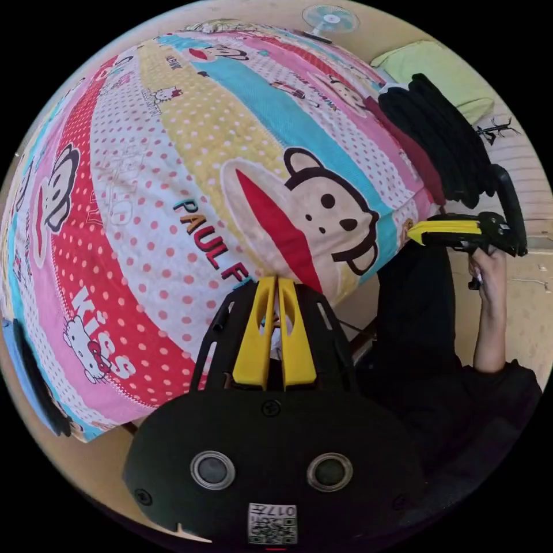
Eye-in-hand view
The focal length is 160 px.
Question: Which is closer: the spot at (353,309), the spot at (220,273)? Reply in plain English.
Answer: The spot at (220,273) sits closer.

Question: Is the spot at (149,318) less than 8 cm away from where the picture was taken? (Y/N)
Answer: N

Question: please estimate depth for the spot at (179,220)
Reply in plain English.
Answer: Its depth is about 13.8 cm.

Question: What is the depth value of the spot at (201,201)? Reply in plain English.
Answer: 14.4 cm.

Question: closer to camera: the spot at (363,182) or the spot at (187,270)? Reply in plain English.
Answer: That would be the spot at (187,270).

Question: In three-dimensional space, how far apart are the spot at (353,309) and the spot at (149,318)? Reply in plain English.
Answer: Roughly 118.4 cm.

